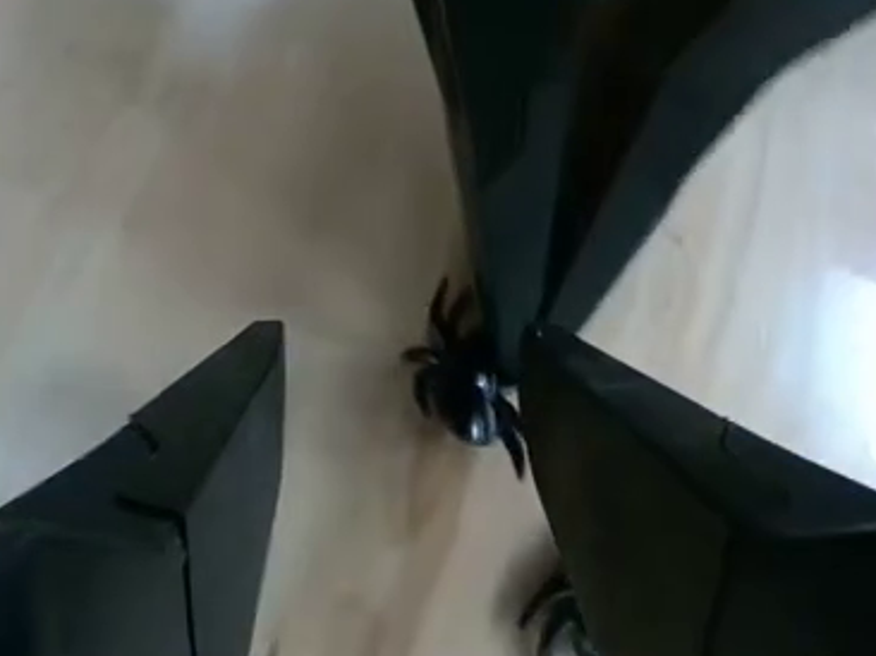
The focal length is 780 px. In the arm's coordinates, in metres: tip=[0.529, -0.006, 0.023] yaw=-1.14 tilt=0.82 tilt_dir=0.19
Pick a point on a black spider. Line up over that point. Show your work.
Black spider: at (460, 386)
Spot straight below the gripper: (383, 395)
Offset right in the picture ≈ 0.012 m
Offset up in the picture ≈ 0.001 m
Picture right, in the arm's axes = (cos(yaw), sin(yaw)) = (cos(-1.14), sin(-1.14)) = (0.418, -0.909)
Picture up, in the arm's axes = (-sin(yaw), cos(yaw)) = (0.909, 0.418)
Move = offset right · picture right + offset up · picture up = 0.012 · (0.418, -0.909) + 0.001 · (0.909, 0.418) = (0.006, -0.010) m
Target = tip + move = (0.529, -0.006) + (0.006, -0.010) = (0.535, -0.016) m
Length of the move = √(0.006² + (-0.010)²) = 0.012 m
Lined up before moving (within 0.02 m)? 0.012 < 0.02, so yes
